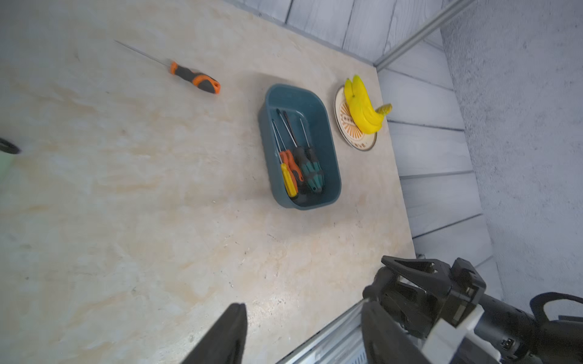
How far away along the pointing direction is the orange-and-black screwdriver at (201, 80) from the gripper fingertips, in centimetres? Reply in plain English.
Looking down the gripper's axis, the fingertips are behind the orange-and-black screwdriver at (201, 80) by 34.2 centimetres.

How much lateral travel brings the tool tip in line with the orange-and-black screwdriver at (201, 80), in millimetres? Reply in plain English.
The side offset from the fingertips to the orange-and-black screwdriver at (201, 80) works out to 170 millimetres to the left.

